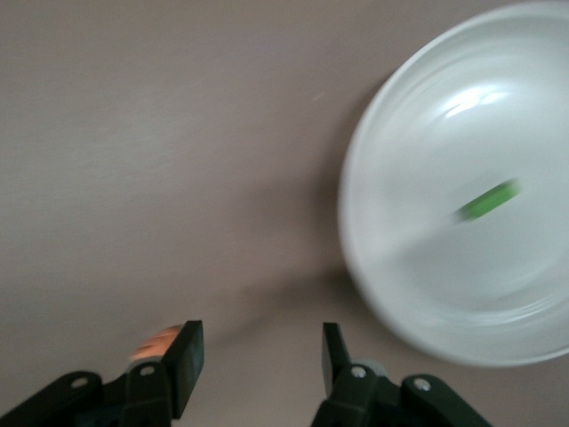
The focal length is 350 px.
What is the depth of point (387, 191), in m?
0.207
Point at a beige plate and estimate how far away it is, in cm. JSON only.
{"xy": [400, 268], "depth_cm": 21.3}
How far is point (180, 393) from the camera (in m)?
0.125
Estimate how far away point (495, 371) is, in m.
0.231
